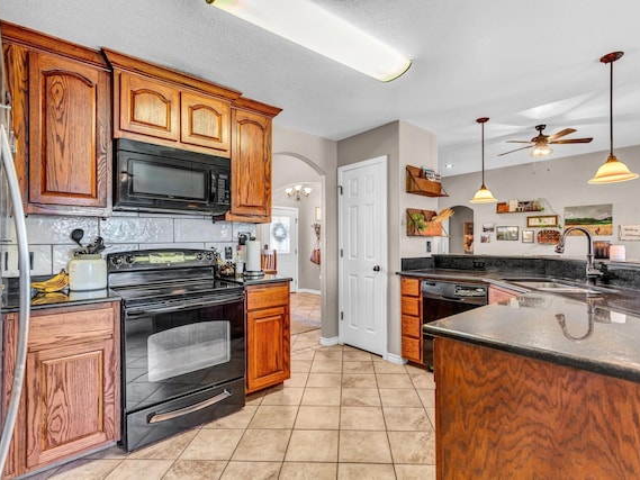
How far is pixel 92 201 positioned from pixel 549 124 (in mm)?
4330

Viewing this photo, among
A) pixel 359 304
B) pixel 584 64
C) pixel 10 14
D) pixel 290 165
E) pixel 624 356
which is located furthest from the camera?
pixel 290 165

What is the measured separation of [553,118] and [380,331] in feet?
9.42

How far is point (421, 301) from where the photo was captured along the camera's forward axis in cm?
302

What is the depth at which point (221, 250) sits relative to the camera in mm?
2880

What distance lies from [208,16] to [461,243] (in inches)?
285

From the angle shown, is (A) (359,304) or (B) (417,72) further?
(A) (359,304)

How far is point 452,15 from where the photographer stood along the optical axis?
172 centimetres

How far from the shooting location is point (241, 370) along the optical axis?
232cm

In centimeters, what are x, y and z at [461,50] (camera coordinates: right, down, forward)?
(90, -120, 202)

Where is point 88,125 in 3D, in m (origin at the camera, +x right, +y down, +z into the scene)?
(-1.43, -0.71, 2.04)

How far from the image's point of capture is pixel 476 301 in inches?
105

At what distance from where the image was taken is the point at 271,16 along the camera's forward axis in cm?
165

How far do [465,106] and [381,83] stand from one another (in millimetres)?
986

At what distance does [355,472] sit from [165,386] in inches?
47.3

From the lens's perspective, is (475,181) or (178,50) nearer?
(178,50)

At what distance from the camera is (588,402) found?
0.77 m

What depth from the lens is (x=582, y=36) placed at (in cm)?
189

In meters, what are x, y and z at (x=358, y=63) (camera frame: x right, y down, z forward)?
(0.25, -1.13, 2.07)

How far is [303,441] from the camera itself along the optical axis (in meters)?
1.95

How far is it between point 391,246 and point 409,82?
4.96 ft

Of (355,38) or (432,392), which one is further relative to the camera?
(432,392)

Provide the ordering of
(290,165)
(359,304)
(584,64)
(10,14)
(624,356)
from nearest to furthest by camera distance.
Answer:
(624,356) → (10,14) → (584,64) → (359,304) → (290,165)
